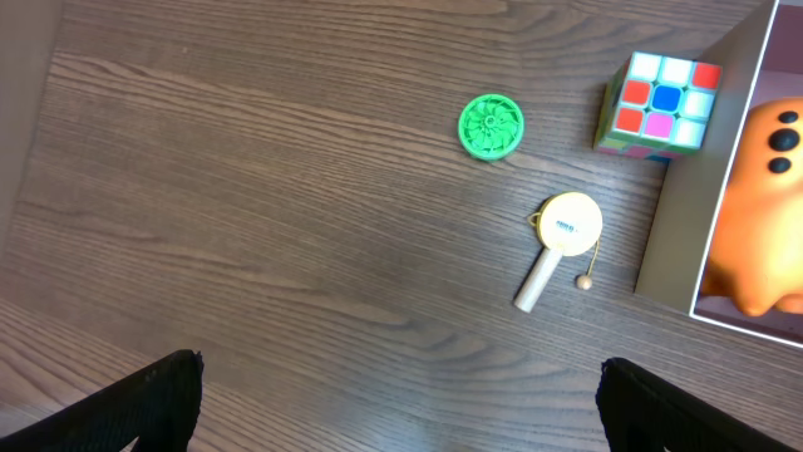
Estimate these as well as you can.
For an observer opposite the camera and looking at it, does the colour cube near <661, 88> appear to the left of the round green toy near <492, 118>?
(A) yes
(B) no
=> A
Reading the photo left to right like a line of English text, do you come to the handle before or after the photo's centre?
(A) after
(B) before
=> A
